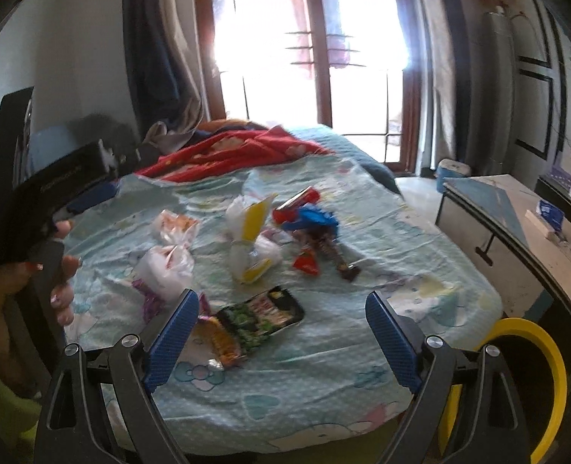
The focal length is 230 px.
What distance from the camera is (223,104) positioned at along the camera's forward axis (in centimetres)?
144.3

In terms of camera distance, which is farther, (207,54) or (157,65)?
(207,54)

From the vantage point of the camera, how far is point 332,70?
143.4cm

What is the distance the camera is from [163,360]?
0.07 meters

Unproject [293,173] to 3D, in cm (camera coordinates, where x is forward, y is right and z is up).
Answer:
(52.5, 1.9, 13.6)

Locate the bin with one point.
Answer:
(545, 362)

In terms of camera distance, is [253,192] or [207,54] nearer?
[253,192]

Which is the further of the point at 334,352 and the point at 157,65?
the point at 157,65

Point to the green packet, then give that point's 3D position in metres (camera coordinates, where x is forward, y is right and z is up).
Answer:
(261, 316), at (0.215, -0.023, -0.083)

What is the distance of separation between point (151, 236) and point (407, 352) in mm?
417

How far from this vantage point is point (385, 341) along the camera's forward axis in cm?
8.6

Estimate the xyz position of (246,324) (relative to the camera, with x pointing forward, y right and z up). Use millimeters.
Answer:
(207, -38, -89)

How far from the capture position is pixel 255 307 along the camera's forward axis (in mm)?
220

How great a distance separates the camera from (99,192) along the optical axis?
0.19 m

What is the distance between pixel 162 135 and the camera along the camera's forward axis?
3.413 ft

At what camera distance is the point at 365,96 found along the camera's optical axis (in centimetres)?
157.3

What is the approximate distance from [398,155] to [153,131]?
1.97 meters

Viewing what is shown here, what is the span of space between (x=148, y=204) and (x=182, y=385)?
0.43 m

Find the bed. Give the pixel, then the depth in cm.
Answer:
(416,248), 28.7 cm

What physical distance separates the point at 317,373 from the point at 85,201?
304 mm
